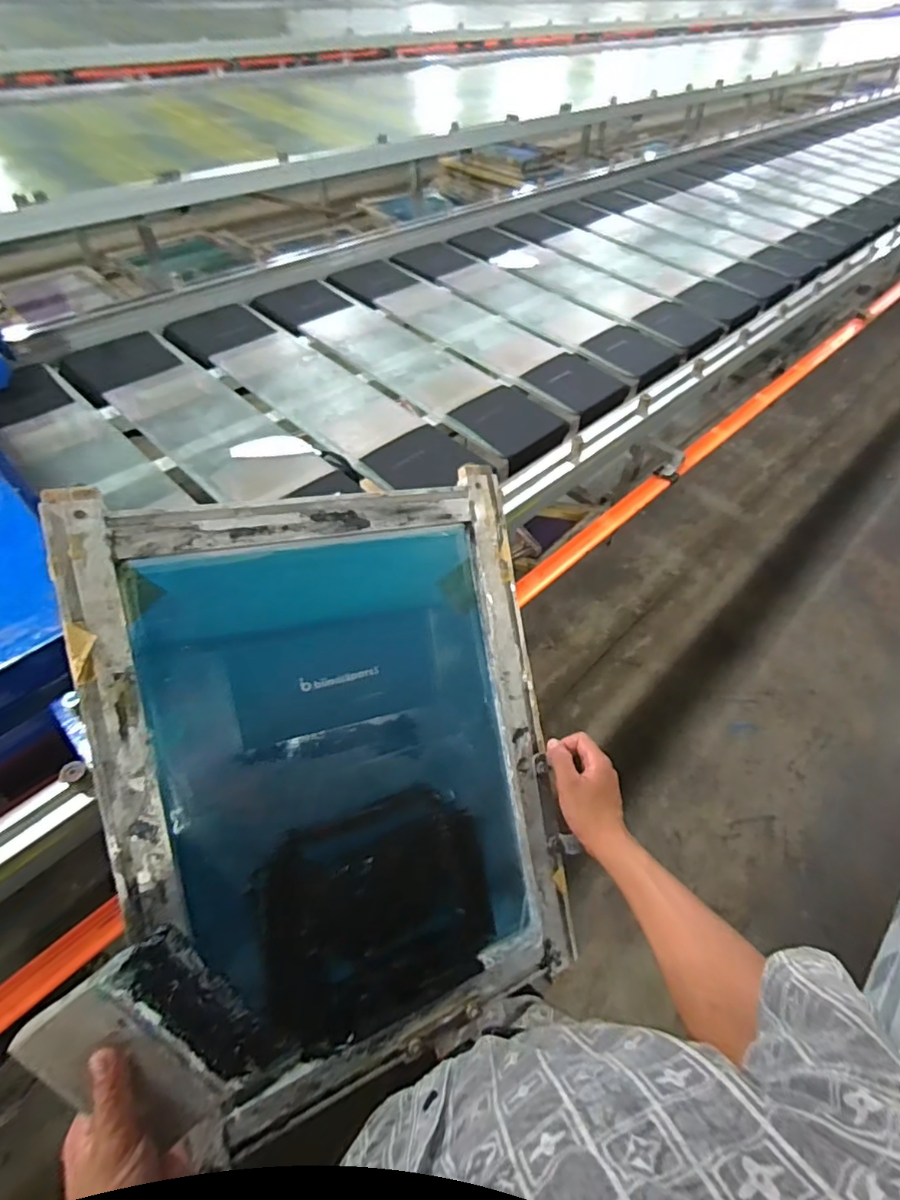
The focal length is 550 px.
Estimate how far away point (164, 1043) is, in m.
0.360
